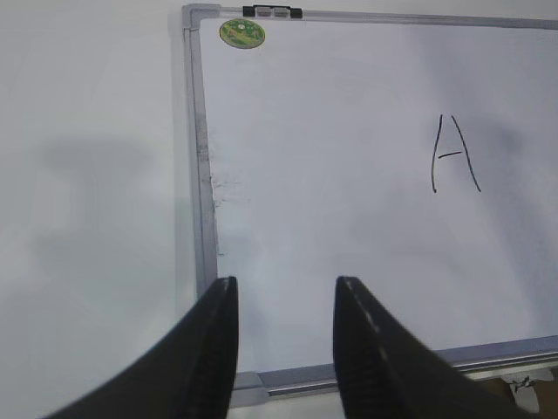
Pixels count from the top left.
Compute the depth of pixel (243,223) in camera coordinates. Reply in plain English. 0.37 meters.
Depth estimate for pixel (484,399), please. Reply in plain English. 0.07 meters.
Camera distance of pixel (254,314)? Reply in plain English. It's 0.33 meters away.
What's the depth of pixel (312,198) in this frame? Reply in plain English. Looks like 0.40 meters.
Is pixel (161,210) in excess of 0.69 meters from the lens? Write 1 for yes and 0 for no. 0
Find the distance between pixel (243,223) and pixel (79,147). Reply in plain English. About 0.17 meters.
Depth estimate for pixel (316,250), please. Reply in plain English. The camera is 0.37 meters from pixel (316,250).
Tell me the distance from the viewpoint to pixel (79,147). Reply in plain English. The camera is 0.40 meters from pixel (79,147).
